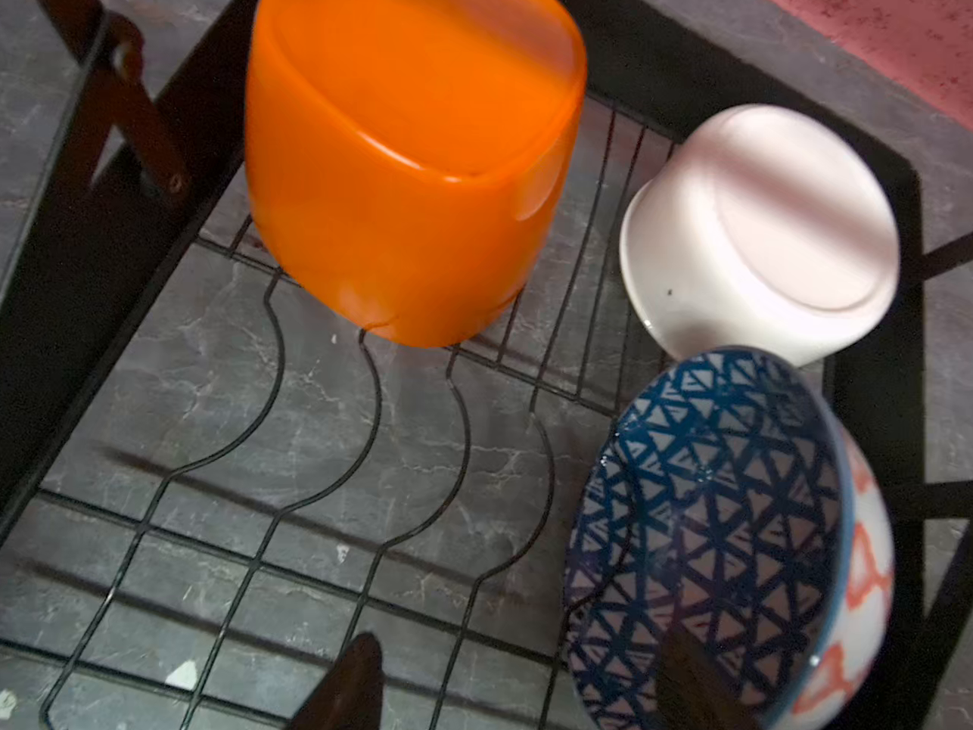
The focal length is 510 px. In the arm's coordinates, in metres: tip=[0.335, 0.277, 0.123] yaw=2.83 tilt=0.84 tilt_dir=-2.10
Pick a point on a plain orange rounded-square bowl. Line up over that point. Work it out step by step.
Plain orange rounded-square bowl: at (418, 61)
Spot straight below the gripper: (451, 622)
Error right in the picture ≈ -0.028 m
Error up in the picture ≈ 0.135 m
Picture right, in the arm's axes = (cos(yaw), sin(yaw)) = (cos(2.83), sin(2.83)) = (-0.952, 0.307)
Picture up, in the arm's axes = (-sin(yaw), cos(yaw)) = (-0.307, -0.952)
Move = error right × picture right + error up × picture up = -0.028 × (-0.952, 0.307) + 0.135 × (-0.307, -0.952) = (-0.015, -0.137) m
New position = tip + move = (0.335, 0.277) + (-0.015, -0.137) = (0.320, 0.140) m
Distance to move = √((-0.015)² + (-0.137)²) = 0.138 m
Lined up before moving (within 0.02 m)? 0.138 ≥ 0.02, so no
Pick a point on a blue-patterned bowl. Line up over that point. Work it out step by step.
Blue-patterned bowl: at (716, 515)
Spot straight below the gripper: (451, 622)
Error right in the picture ≈ 0.099 m
Error up in the picture ≈ 0.036 m
Picture right, in the arm's axes = (cos(yaw), sin(yaw)) = (cos(2.83), sin(2.83)) = (-0.952, 0.307)
Picture up, in the arm's axes = (-sin(yaw), cos(yaw)) = (-0.307, -0.952)
Move = error right × picture right + error up × picture up = 0.099 × (-0.952, 0.307) + 0.036 × (-0.307, -0.952) = (-0.105, -0.004) m
New position = tip + move = (0.335, 0.277) + (-0.105, -0.004) = (0.230, 0.273) m
Distance to move = √((-0.105)² + (-0.004)²) = 0.105 m
Lined up before moving (within 0.02 m)? 0.105 ≥ 0.02, so no
